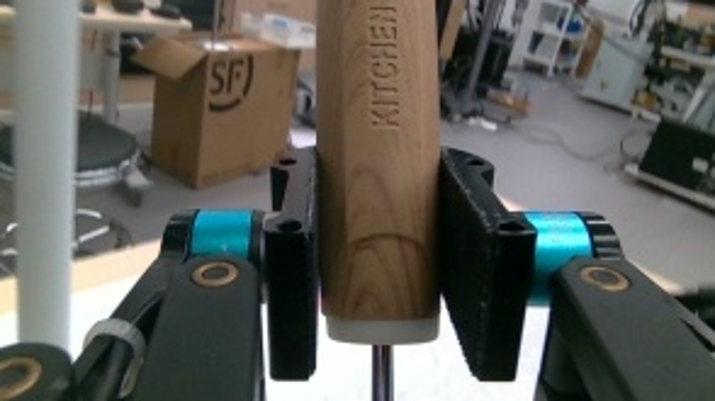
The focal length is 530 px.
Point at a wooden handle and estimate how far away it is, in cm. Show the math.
Location: (378, 98)
Endpoints: (319, 111), (438, 111)
Apparent span = 438 − 319 = 119 px
True span ≈ 2.0 cm
Depth = focal length × true span ÷ apparent span = 530 × 2.0 ÷ 119 = 8.9 cm
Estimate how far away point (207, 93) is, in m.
1.981
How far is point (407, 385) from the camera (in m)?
0.420
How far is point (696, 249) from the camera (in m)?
2.591
